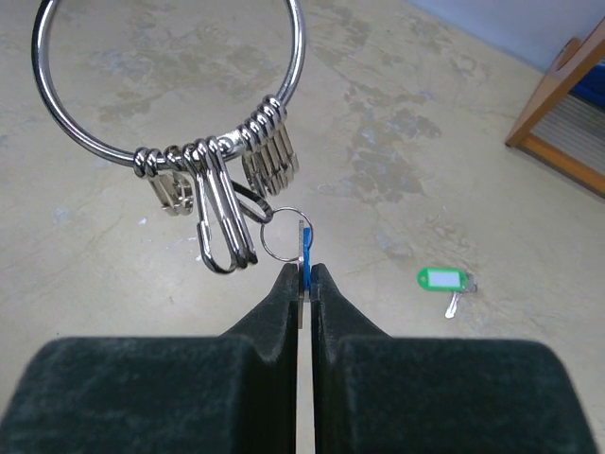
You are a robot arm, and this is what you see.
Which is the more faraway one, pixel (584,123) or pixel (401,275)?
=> pixel (584,123)
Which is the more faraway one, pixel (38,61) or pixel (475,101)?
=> pixel (475,101)
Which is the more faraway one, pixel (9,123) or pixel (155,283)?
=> pixel (9,123)
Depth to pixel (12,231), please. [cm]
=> around 36.4 cm
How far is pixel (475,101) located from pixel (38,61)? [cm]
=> around 46.8 cm
